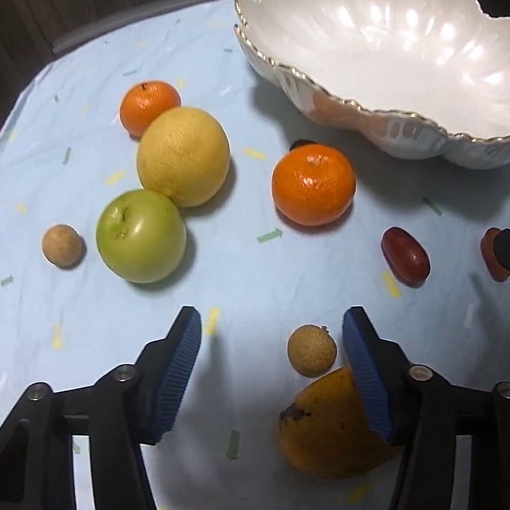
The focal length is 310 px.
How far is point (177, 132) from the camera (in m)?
0.15
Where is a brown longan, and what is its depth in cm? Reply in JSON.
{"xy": [62, 246], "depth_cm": 16.0}
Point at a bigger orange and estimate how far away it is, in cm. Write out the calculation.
Pixel: (312, 184)
Opposite edges: (271, 184), (356, 184)
Size in the image = 356 - 271 = 85 px
True size ≈ 4.5 cm
Depth = focal length × true size / size in the image = 310 × 4.5 / 85 = 16.4 cm
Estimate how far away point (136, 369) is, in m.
0.07
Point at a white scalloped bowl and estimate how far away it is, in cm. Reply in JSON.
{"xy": [470, 151], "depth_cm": 13.7}
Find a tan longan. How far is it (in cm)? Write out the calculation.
Pixel: (311, 349)
Opposite edges: (290, 362), (333, 338)
Size in the image = √((333 - 290)² + (362 - 338)²) = 49 px
True size ≈ 2.2 cm
Depth = focal length × true size / size in the image = 310 × 2.2 / 49 = 13.9 cm
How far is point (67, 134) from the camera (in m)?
0.23
